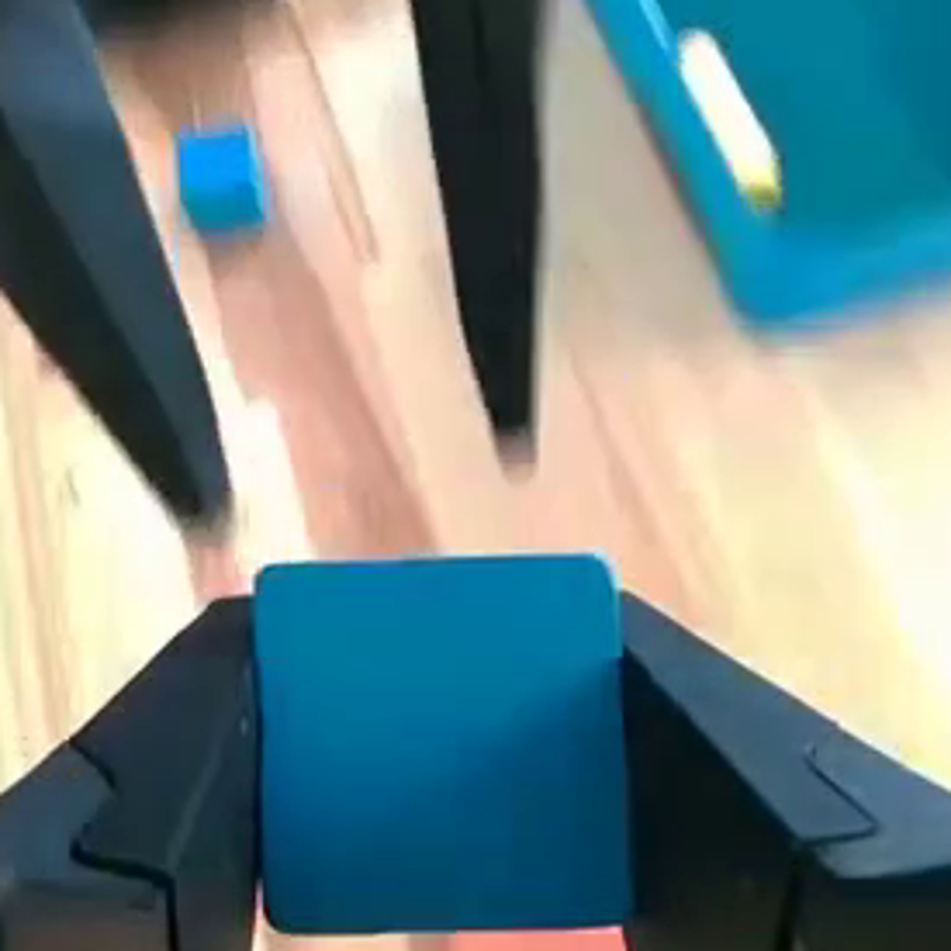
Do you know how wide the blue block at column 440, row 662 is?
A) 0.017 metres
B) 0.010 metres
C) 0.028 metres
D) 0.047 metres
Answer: C
